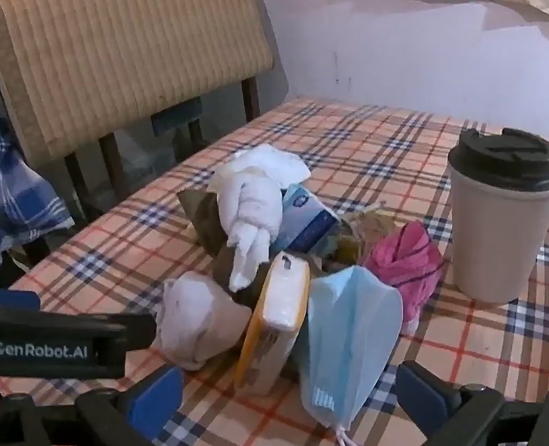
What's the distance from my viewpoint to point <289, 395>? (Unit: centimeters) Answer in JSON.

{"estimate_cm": 23.6}

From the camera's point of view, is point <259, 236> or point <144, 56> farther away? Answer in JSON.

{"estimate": "point <144, 56>"}

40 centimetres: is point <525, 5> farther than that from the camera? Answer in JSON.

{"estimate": true}

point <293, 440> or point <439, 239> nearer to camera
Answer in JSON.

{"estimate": "point <293, 440>"}

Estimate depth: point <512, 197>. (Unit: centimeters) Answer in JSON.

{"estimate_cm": 21.8}

